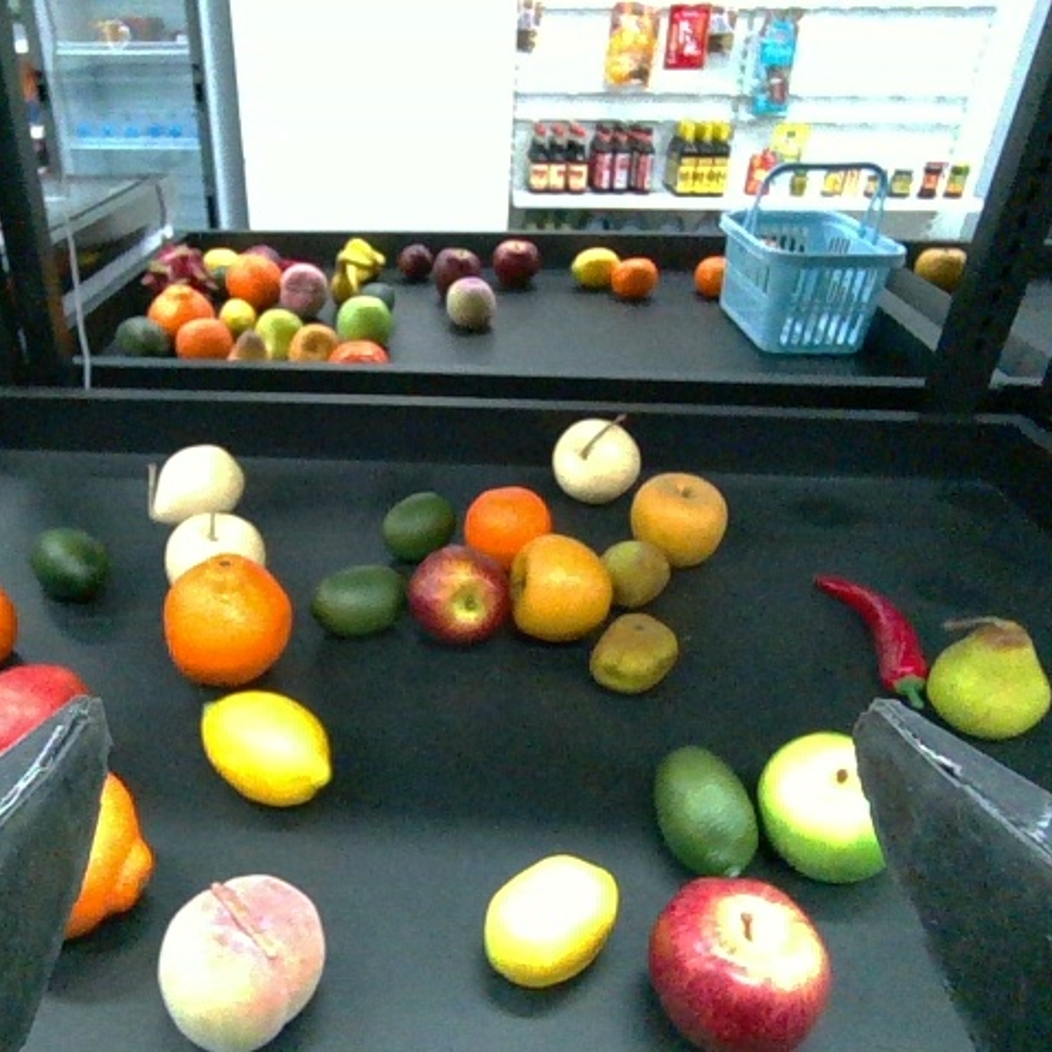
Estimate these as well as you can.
Between the lemon at 268,746 and the green fruit at 706,820, which would max() with key set to pixel x return, the green fruit at 706,820 or the lemon at 268,746?
Answer:
The green fruit
If the green fruit at 706,820 were moved halfway toward the lemon at 268,746, would it then be left of the lemon at 268,746 in the camera's view?
Answer:
No
